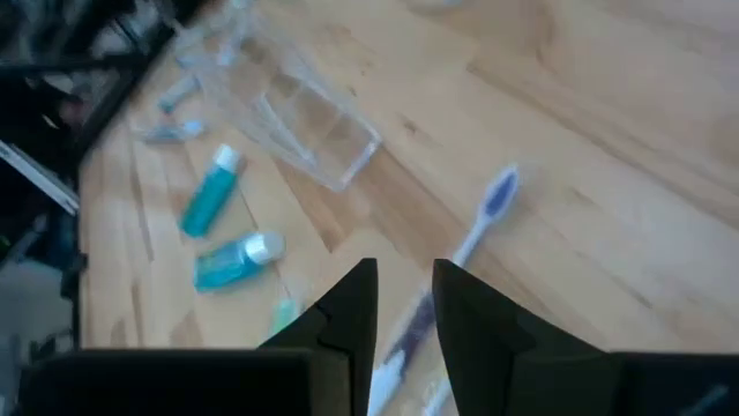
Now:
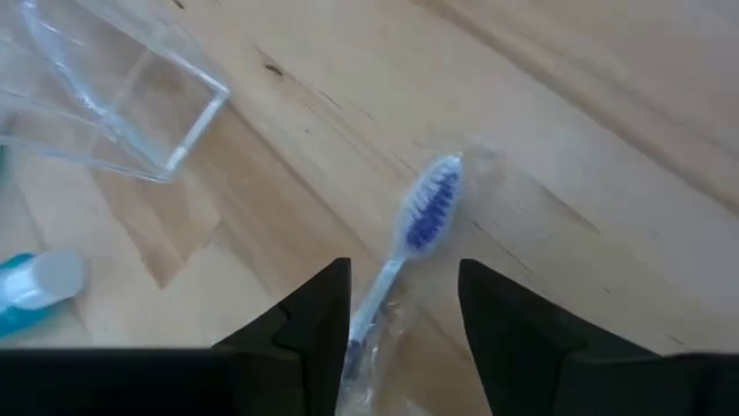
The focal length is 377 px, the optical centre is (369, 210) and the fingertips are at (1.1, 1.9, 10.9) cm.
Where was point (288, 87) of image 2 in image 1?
[417, 137]
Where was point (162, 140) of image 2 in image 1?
[338, 167]
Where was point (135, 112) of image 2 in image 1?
[323, 152]
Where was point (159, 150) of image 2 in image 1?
[336, 172]
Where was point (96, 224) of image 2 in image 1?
[291, 216]
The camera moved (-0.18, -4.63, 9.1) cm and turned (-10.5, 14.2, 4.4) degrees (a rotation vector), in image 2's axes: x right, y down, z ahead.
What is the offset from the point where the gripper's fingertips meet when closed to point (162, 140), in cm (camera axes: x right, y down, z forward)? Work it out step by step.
In image 1: (338, 167)
Lens distortion: small
Corrected for the turn = (338, 167) rotated by (10.5, -14.2, -4.4) degrees = (230, 96)
Parallax in x = 230 - 162 = 68 px
Pixels from centre = 230 - 369 = -139 px
Depth = (focal length · move right - pixels from centre · move ahead) / parallax = (377 · (-0.18) - (-139) · 9.1) / 68 = (-67.86 - (-1264.9)) / 68 = 1197.04 / 68 = 17.6 cm
Right of the camera = (x - centre x) · depth / focal length = (162 - 369) · 17.6 / 377 = -9.7 cm
Down from the camera = (y - centre y) · depth / focal length = (140 - 210) · 17.6 / 377 = -3.3 cm
From the fingertips = (right, down, depth) - fingertips = (-9.7, -3.3, 17.6) - (1.1, 1.9, 10.9) = (-10.8, -5.2, 6.7) cm
Between the fingers? no
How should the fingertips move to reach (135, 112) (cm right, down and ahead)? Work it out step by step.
In image 1: (323, 152)
Lens distortion: small
Corrected for the turn = (323, 152) rotated by (10.5, -14.2, -4.4) degrees = (210, 80)
Parallax in x = 210 - 135 = 75 px
Pixels from centre = 210 - 369 = -159 px
Depth = (focal length · move right - pixels from centre · move ahead) / parallax = (377 · (-0.18) - (-159) · 9.1) / 75 = (-67.86 - (-1446.9)) / 75 = 1379.04 / 75 = 18.4 cm
Right of the camera = (x - centre x) · depth / focal length = (135 - 369) · 18.4 / 377 = -11.4 cm
Down from the camera = (y - centre y) · depth / focal length = (112 - 210) · 18.4 / 377 = -4.8 cm
From the fingertips = (right, down, depth) - fingertips = (-11.4, -4.8, 18.4) - (1.1, 1.9, 10.9) = (-12.5, -6.7, 7.5) cm
Between the fingers? no
